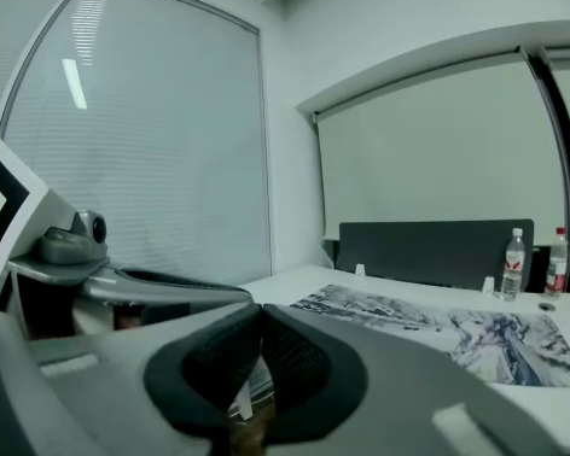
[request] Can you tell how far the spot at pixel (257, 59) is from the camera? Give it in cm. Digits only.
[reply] 86.7
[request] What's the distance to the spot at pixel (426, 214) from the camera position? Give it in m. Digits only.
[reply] 0.771
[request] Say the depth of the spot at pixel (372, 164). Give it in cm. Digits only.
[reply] 93.1
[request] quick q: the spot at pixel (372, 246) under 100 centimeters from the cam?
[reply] yes
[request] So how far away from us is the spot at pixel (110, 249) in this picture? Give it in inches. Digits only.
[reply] 18.0
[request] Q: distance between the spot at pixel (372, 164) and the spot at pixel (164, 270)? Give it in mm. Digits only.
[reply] 1118
